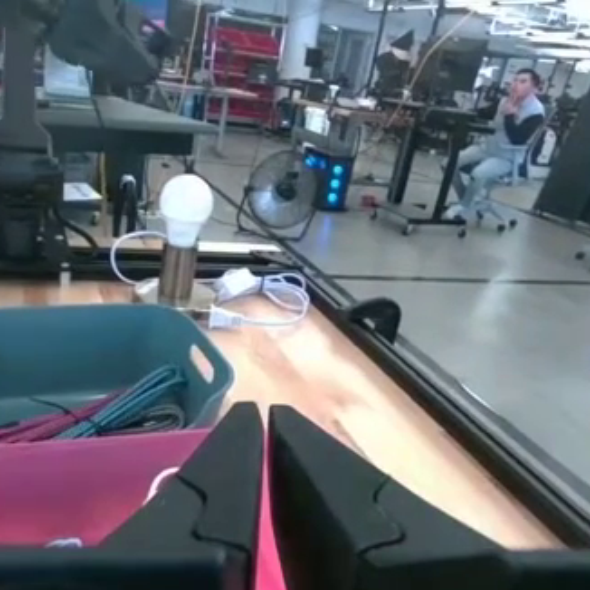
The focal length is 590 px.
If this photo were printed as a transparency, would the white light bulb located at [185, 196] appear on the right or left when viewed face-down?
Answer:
right
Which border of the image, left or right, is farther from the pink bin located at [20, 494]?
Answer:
right
